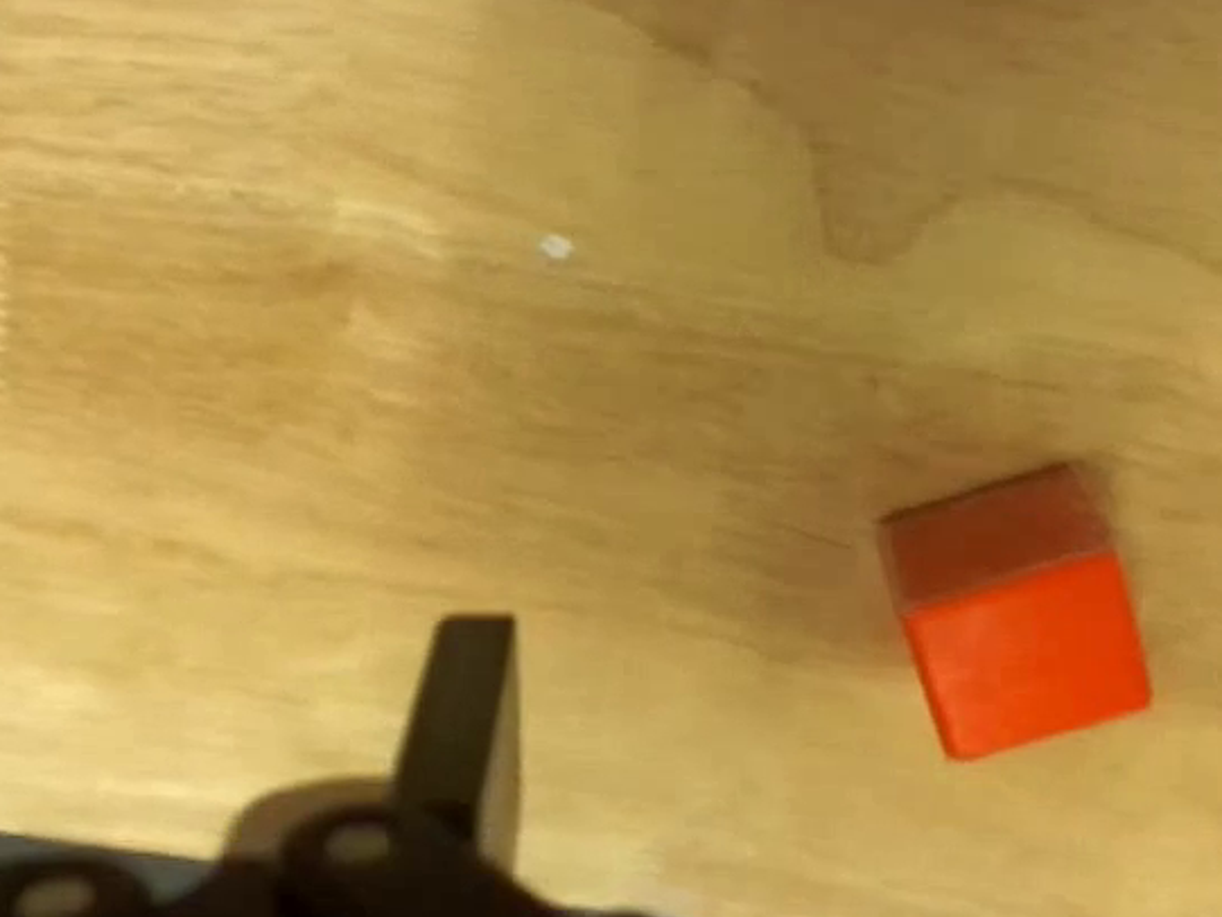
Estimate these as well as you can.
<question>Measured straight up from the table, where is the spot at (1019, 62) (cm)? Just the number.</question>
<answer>0.0</answer>
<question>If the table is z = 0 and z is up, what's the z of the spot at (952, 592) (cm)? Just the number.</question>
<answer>2.4</answer>
